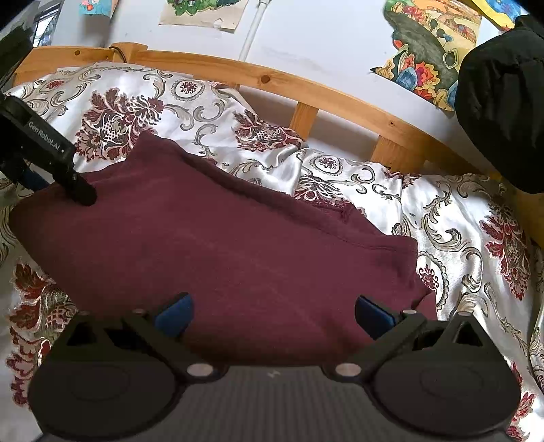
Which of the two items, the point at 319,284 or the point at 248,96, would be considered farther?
the point at 248,96

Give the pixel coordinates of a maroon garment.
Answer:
(221, 245)

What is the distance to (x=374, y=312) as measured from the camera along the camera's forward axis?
0.107 meters

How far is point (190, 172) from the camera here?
0.958 ft

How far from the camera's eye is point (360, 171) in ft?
1.486

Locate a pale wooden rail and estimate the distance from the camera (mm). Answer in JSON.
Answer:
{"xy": [306, 85], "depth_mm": 460}

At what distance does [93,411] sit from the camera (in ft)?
0.108

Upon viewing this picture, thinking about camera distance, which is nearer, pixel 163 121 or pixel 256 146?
pixel 163 121

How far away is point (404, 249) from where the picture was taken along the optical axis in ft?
0.860

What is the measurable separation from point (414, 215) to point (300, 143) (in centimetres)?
26.0

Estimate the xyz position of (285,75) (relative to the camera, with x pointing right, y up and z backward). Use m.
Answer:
(0.022, 0.343, -0.459)

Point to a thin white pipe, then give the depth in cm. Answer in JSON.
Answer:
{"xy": [253, 27], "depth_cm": 46.5}

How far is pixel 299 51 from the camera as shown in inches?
18.91

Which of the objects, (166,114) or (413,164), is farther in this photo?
(413,164)

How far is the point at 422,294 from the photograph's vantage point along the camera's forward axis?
231 millimetres

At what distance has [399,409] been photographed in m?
0.039

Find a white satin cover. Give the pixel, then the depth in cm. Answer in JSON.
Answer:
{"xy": [442, 211], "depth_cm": 34.6}

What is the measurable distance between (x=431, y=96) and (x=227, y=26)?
0.536 m

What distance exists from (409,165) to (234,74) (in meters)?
0.437

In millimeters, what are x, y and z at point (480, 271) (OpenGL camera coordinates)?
(275, -47, -252)

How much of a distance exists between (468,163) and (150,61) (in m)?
0.830

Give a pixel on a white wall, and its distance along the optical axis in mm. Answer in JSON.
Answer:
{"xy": [306, 40], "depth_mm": 464}
